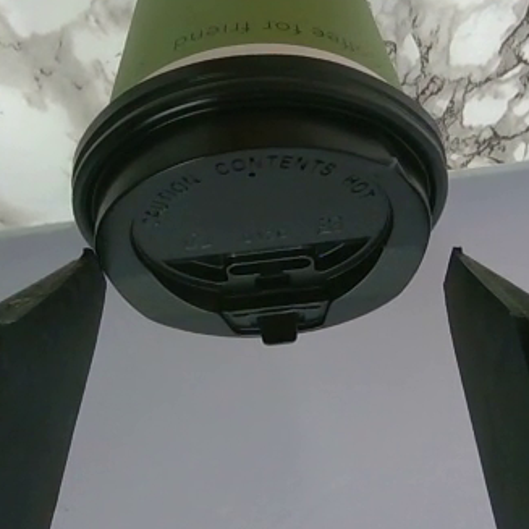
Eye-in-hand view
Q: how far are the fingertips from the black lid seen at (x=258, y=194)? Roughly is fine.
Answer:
approx. 3 centimeters
